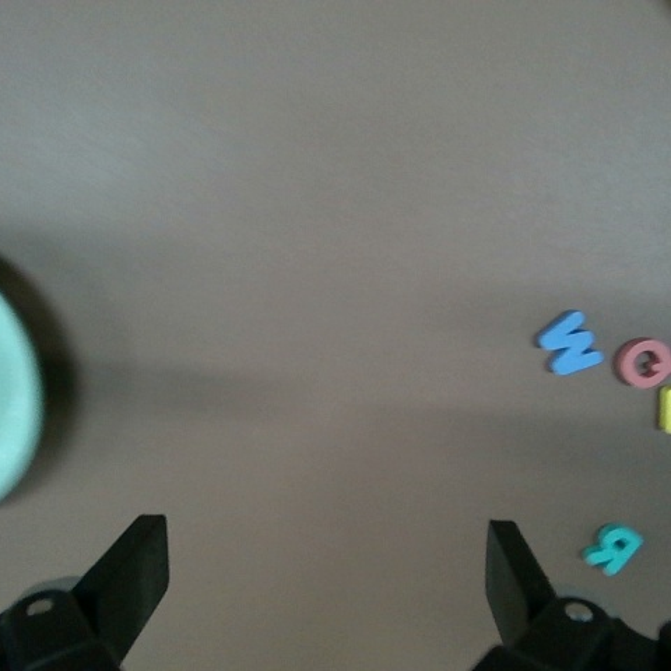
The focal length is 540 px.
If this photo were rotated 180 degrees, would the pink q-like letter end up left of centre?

yes

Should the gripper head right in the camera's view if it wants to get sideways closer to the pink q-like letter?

yes

